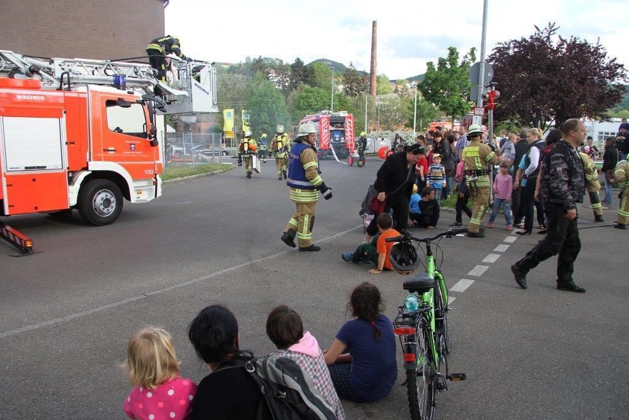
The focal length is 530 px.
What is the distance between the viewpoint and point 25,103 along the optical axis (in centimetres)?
928

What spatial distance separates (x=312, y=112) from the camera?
215 ft

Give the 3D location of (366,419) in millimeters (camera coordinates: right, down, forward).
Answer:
(357, 1447, 3676)

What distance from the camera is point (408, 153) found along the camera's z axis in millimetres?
7954

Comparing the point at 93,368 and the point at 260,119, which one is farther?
the point at 260,119

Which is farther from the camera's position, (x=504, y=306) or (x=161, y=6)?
(x=161, y=6)

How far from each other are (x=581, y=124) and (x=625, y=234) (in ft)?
17.3

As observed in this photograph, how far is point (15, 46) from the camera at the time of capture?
81.0 feet

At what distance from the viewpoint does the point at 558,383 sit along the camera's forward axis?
4.23m

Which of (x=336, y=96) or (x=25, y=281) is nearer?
(x=25, y=281)

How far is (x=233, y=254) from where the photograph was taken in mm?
8414

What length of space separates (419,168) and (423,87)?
87.4ft

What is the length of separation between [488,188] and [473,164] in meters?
0.51

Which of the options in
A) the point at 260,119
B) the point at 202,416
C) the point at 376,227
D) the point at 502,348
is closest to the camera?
the point at 202,416

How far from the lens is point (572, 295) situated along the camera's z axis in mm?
6549

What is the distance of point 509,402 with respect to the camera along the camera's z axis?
392 cm

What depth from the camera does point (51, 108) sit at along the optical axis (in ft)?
31.5

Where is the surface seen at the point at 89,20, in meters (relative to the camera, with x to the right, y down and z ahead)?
(-11.40, -9.59, 27.00)

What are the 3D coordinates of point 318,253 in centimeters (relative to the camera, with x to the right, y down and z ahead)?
(7, 70, 857)

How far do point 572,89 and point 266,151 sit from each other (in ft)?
70.9

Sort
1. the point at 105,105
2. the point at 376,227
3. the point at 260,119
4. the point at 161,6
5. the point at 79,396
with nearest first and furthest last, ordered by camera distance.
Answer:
the point at 79,396 < the point at 376,227 < the point at 105,105 < the point at 161,6 < the point at 260,119

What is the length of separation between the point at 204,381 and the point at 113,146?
906cm

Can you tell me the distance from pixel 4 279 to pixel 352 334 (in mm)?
5442
